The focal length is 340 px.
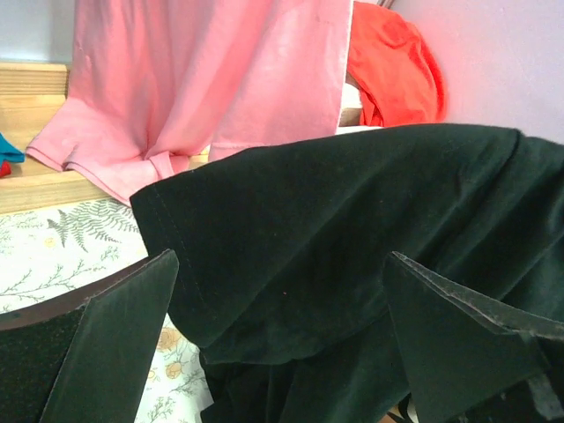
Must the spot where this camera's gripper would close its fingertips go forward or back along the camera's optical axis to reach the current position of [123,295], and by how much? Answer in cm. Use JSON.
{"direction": "back", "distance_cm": 4.7}

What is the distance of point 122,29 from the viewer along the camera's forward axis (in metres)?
0.445

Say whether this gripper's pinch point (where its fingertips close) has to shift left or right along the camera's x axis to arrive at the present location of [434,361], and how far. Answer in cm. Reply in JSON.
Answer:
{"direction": "right", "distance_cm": 4.8}

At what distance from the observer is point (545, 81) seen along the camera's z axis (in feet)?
2.068

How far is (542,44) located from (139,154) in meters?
0.741

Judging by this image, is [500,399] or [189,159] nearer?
[500,399]

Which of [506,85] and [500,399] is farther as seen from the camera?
[506,85]

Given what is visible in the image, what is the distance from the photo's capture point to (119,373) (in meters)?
0.100

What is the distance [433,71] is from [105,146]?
712mm

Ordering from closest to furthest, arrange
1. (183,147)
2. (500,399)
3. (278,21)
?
(500,399) < (278,21) < (183,147)

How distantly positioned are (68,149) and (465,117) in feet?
2.571

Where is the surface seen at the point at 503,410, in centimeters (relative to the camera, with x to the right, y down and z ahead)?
(4.6, 4.1, 7.1)

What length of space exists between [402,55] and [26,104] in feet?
2.407

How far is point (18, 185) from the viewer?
404mm

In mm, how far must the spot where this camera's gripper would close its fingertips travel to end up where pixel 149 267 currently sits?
52

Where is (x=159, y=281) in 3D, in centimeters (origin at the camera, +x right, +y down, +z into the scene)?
(-4.8, 2.5, 13.1)

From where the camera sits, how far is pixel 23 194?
0.415 metres

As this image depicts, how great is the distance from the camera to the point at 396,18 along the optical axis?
78.8cm

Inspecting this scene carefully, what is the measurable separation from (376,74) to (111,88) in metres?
0.501

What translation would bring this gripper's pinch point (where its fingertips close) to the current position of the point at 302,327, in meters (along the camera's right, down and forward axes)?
(0.015, 0.045, 0.047)

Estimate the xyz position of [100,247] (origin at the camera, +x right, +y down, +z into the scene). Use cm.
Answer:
(-24.3, 4.0, 45.1)

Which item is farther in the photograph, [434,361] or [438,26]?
[438,26]

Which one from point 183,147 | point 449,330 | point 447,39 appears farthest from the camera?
point 447,39

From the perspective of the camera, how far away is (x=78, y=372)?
0.080 meters

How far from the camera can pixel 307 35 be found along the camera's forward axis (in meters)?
0.284

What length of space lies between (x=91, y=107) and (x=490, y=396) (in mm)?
636

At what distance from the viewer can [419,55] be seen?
30.70 inches
